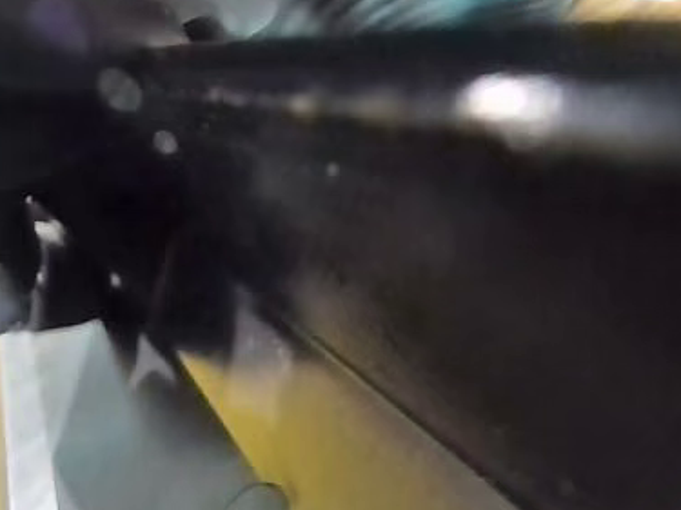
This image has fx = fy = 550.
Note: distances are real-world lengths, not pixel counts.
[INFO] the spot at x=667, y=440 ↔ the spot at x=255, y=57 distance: 0.036 metres.
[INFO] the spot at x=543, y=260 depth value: 0.032 metres.
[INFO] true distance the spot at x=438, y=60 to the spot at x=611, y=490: 0.027 metres.
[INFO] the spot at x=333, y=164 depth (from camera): 0.042 metres.
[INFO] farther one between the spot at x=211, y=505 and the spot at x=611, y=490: The spot at x=211, y=505.
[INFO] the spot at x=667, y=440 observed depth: 0.030 metres.
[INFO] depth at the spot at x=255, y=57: 0.043 metres.
